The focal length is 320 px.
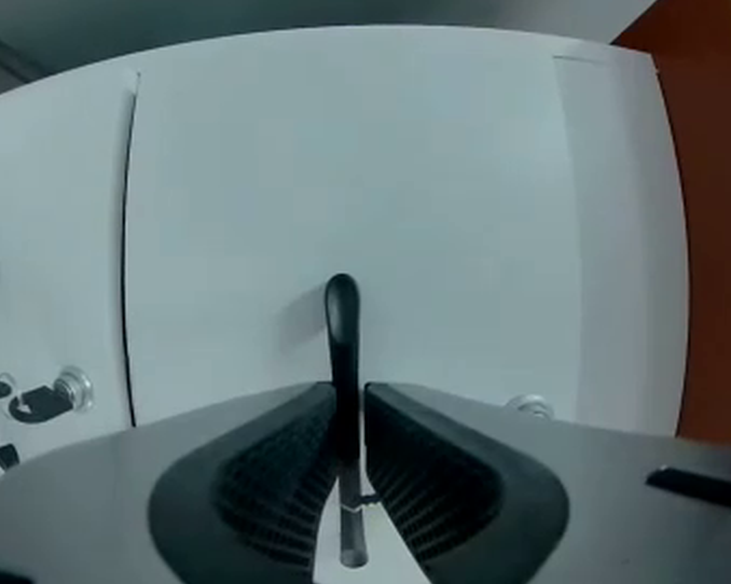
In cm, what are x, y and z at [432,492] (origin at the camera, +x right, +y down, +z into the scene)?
(1.7, 5.4, 8.3)

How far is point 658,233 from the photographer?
122 mm

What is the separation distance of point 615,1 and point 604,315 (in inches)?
17.79

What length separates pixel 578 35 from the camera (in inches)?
13.38

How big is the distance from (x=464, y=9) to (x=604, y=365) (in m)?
0.436

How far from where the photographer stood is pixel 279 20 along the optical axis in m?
0.330

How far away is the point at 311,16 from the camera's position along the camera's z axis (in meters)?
0.326

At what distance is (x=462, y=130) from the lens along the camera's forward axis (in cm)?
12.5

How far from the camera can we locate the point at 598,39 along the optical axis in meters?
0.341

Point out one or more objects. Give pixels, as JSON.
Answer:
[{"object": "closed desk drawer", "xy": [382, 188]}, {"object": "black handle", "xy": [341, 315]}]

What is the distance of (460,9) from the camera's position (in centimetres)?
31.4

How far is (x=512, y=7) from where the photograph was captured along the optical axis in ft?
0.981

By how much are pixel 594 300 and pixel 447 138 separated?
0.310 feet

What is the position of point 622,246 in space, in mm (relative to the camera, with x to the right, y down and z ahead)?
(114, -15, 123)

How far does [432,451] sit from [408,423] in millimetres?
10
